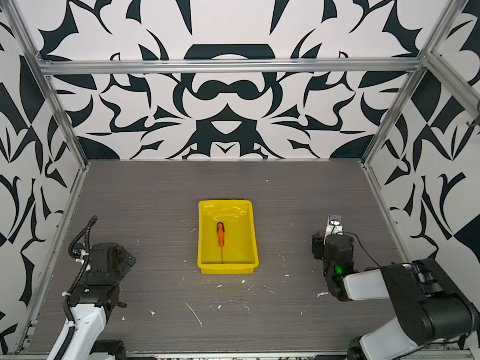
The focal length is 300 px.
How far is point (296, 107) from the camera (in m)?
1.10
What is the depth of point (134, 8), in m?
0.84
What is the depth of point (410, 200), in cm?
101.2
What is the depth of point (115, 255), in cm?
68.1
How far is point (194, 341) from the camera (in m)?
0.81
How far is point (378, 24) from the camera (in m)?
0.87
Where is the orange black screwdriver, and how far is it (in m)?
(220, 227), 1.001 m
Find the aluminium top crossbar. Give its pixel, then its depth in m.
(193, 66), 0.969 m
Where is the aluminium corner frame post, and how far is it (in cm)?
(16, 13), 82.4 cm
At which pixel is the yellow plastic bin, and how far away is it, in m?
(239, 257), 0.967 m
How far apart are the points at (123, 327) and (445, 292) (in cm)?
75.2
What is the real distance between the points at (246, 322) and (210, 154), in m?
0.69
